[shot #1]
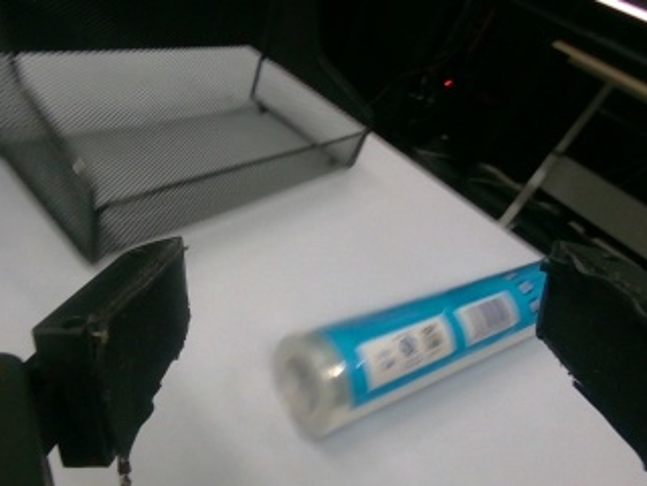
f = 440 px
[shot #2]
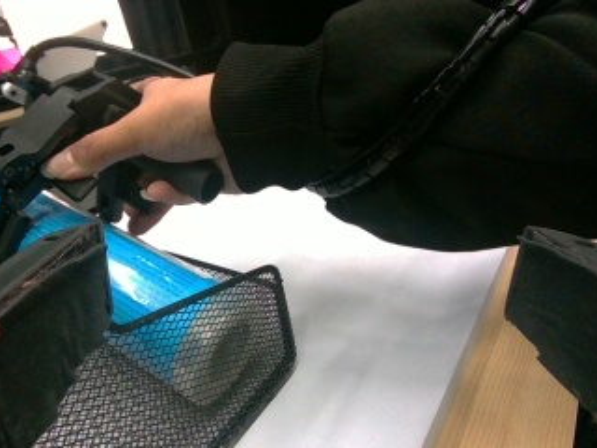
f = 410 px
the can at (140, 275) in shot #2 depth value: 214 millimetres
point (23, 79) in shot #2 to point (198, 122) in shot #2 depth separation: 44 millimetres
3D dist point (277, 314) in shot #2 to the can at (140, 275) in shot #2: 77 millimetres
